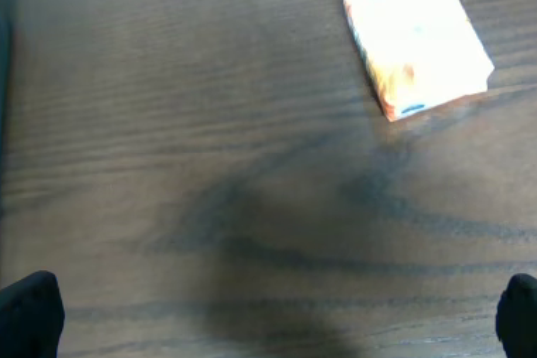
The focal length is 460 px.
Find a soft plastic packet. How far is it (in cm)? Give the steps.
Location: (431, 67)
Edge pixels: (364, 59), (468, 20)
Size in pixels = sqrt((468 - 364)**2 + (59 - 20)**2) = 111 px
Actual size ~ 5.4 cm
Distance from the camera = focal length * actual size / size in pixels = 460 * 5.4 / 111 = 22.4 cm
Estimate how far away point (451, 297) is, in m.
0.21
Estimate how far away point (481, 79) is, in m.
0.23
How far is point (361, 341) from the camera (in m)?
0.21
